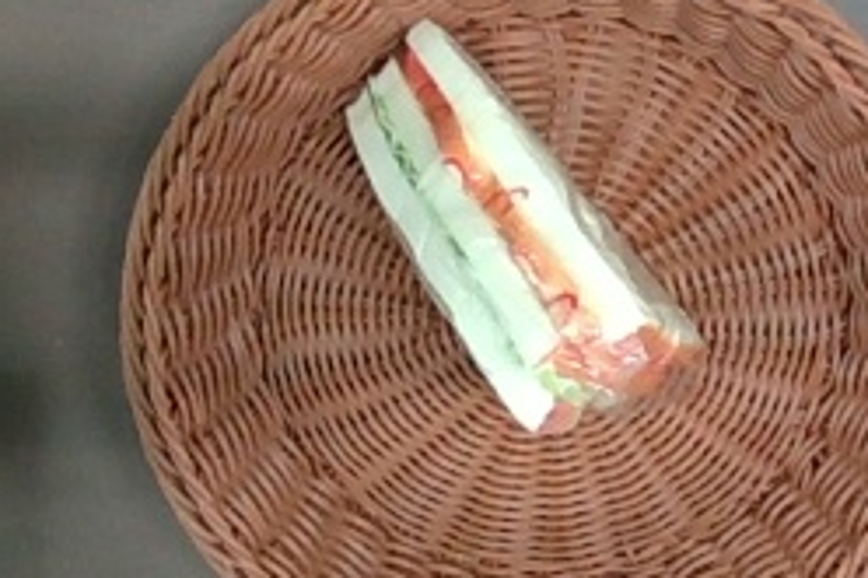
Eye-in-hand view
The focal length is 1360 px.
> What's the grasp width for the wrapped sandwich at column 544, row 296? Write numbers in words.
five centimetres
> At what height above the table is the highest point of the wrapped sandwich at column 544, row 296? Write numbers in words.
thirteen centimetres
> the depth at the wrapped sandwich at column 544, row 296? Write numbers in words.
forty centimetres
